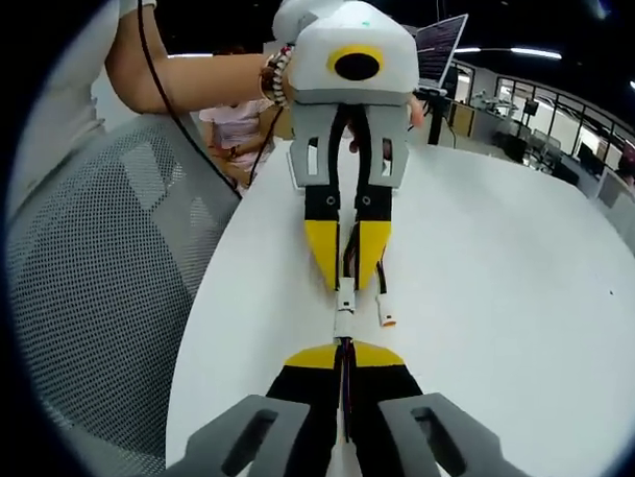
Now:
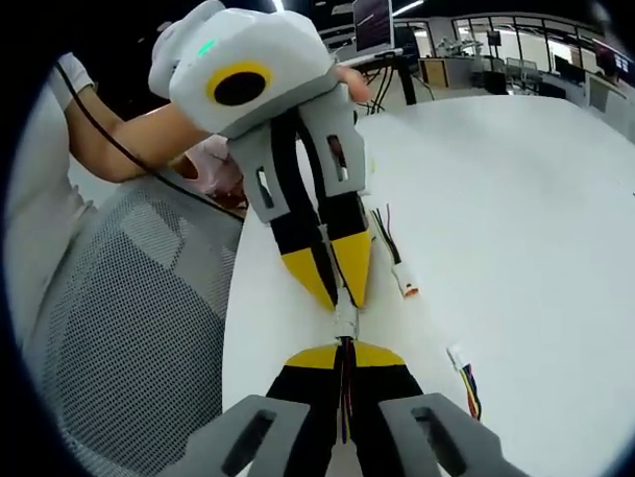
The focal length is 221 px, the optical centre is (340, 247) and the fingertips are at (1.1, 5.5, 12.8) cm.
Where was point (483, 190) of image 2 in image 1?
[476, 248]
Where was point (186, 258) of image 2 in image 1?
[165, 210]
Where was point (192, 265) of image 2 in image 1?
[171, 219]
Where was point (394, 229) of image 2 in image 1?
[388, 259]
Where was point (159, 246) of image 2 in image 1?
[146, 187]
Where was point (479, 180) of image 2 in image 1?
[475, 237]
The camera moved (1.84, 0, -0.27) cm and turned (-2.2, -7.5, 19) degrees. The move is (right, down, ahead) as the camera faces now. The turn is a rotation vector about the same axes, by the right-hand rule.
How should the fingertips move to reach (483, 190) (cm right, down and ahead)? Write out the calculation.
Match in image 1: (476, 248)
Lens distortion: too large to triangulate
Depth by eye ≈ 18.8 cm
Right of the camera ≈ 14.6 cm
Down from the camera ≈ -5.9 cm
Offset = (right, down, depth) - fingertips = (14.6, -5.9, 18.8) - (1.1, 5.5, 12.8) = (13.5, -11.4, 6.0) cm
Between the fingers? no
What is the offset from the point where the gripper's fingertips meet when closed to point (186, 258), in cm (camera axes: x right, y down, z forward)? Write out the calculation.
Match in image 1: (165, 210)
Lens distortion: too large to triangulate
Depth by eye ≈ 21.4 cm
Right of the camera ≈ -18.3 cm
Down from the camera ≈ 1.3 cm
Offset = (right, down, depth) - fingertips = (-18.3, 1.3, 21.4) - (1.1, 5.5, 12.8) = (-19.4, -4.2, 8.6) cm
Between the fingers? no
